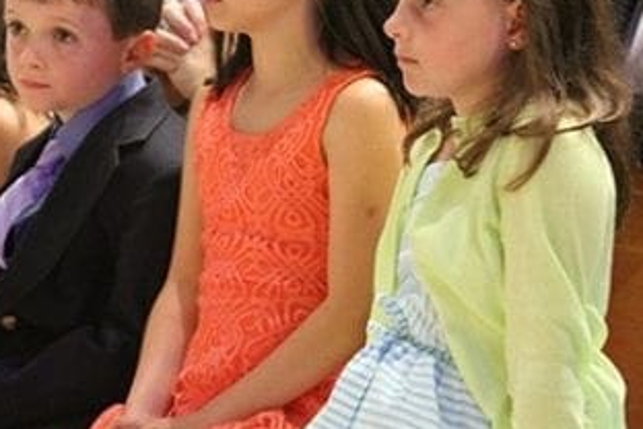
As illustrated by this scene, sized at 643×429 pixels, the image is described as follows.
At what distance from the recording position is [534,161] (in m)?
7.00

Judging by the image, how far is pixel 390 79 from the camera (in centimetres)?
785

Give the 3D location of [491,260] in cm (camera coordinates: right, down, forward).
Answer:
(23, 6, 709)

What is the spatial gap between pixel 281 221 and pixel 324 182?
3.6 inches

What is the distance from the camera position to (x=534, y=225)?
6952 millimetres

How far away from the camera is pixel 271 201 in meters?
7.80

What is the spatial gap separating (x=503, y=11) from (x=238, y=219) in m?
0.82

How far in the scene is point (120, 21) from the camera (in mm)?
8389

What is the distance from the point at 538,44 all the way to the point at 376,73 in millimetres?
749

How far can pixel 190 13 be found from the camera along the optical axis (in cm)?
876

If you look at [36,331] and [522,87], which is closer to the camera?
[522,87]

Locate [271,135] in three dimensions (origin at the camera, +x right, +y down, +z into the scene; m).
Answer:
(-0.07, -0.12, 7.83)

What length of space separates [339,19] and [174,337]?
0.56m

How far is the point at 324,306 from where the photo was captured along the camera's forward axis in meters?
7.67

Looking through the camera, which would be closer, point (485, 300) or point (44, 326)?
point (485, 300)

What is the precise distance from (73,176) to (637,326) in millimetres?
982

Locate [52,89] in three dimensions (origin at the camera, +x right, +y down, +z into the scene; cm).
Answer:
(-43, -20, 835)

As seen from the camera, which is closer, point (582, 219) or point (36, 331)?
point (582, 219)

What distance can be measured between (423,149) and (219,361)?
0.64 meters

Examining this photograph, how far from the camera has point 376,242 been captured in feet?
25.0

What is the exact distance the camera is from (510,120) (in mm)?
7111
